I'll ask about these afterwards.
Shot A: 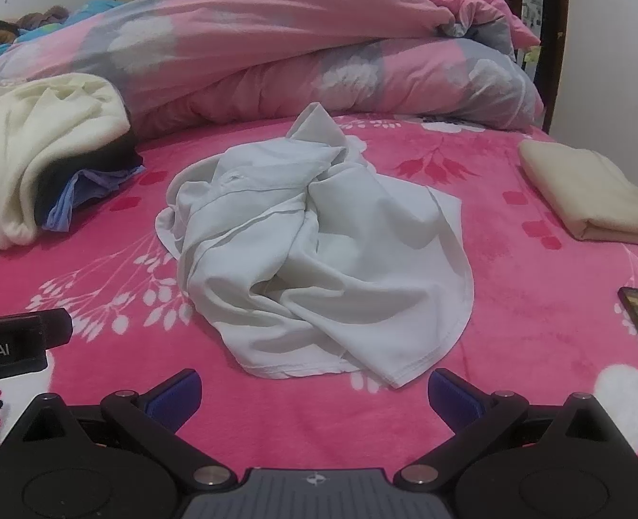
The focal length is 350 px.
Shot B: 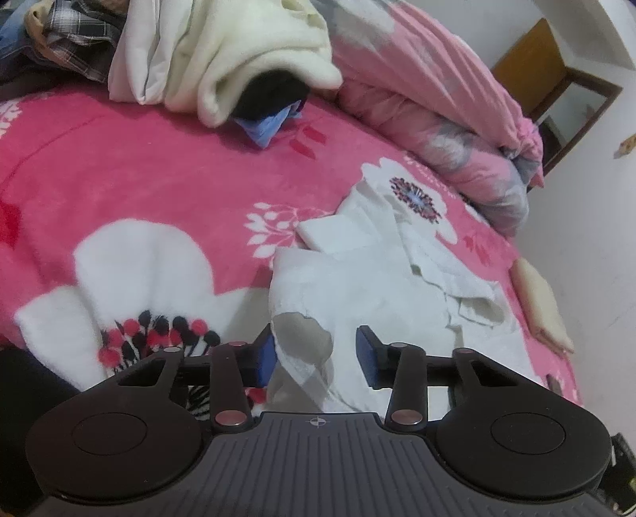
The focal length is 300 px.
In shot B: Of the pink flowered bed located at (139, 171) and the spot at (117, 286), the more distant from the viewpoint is the pink flowered bed located at (139, 171).
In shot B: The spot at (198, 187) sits 241 millimeters from the camera.
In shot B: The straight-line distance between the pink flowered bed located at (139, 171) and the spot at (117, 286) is 114 millimeters.
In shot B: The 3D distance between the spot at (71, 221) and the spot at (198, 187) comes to 119 millimeters.
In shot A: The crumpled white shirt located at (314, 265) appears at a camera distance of 248 millimeters.
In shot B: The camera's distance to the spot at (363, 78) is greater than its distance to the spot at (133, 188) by 370 millimeters.
